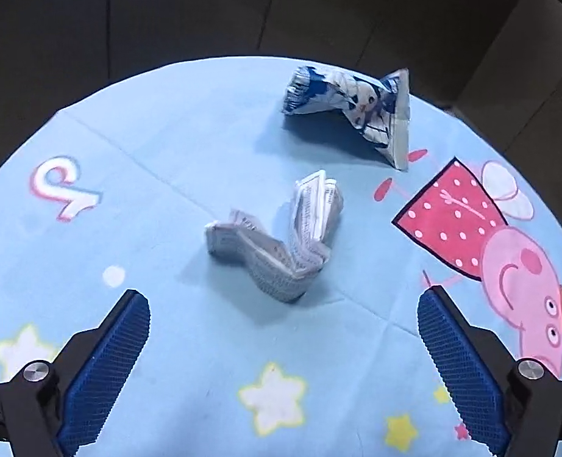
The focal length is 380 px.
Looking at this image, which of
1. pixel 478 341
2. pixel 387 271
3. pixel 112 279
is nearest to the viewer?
pixel 478 341

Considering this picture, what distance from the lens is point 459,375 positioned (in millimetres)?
84

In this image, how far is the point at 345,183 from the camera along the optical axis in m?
0.28

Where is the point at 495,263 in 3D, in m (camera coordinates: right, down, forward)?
(0.179, 0.033, 0.276)

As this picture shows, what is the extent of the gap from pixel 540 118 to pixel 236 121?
4.404 feet

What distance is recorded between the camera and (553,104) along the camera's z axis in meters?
1.05

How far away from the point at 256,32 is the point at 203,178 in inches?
24.59

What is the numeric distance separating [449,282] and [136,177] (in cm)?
23.3

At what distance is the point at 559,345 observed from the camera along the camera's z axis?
0.25 m

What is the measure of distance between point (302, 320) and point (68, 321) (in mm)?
133

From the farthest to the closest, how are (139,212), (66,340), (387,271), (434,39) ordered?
(434,39)
(387,271)
(139,212)
(66,340)

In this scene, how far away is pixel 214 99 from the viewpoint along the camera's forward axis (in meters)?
0.30

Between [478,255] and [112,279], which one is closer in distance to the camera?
[112,279]

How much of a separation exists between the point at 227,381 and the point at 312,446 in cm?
5.8

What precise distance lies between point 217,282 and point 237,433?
8.7 centimetres

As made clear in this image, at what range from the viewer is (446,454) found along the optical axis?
0.18 meters

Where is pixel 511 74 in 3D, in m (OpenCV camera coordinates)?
(0.894, -0.577, 1.163)

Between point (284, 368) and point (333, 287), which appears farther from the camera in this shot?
point (333, 287)

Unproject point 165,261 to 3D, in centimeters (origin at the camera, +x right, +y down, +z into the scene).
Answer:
(-6.7, 2.0, 21.2)

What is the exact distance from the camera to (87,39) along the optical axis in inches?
22.20

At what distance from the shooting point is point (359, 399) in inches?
7.71

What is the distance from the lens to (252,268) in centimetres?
21.3
